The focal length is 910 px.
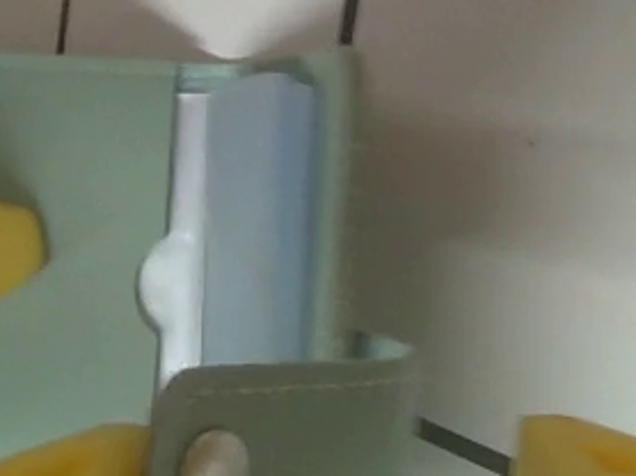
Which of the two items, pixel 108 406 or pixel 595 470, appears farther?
pixel 108 406

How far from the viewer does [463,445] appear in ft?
0.567

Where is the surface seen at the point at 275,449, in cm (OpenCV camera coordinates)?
(-0.4, 2.2, 9.7)

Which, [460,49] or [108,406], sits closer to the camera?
[460,49]

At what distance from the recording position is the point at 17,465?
0.082 m

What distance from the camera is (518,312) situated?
16.3cm

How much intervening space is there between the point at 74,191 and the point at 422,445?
0.323 feet

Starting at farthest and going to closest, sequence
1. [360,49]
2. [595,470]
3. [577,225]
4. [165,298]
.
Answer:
[165,298], [360,49], [577,225], [595,470]

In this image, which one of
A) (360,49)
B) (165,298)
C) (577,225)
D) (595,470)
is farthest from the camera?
(165,298)

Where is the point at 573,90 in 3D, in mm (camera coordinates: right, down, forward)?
(44, -25, 153)

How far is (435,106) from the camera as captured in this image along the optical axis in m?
0.171

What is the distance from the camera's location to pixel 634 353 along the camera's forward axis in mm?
151

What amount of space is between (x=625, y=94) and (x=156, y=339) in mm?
118

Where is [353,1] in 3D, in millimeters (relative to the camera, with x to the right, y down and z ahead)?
(7, -49, 181)

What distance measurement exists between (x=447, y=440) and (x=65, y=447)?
102 mm

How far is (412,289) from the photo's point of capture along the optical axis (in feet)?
0.582

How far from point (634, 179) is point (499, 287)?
3.2 centimetres

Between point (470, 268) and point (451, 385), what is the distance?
0.074 ft

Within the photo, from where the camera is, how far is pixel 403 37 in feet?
0.572

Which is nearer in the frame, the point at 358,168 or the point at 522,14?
the point at 522,14

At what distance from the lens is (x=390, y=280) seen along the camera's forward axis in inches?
7.10

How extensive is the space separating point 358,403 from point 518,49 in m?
0.084

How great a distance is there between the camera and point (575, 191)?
155mm
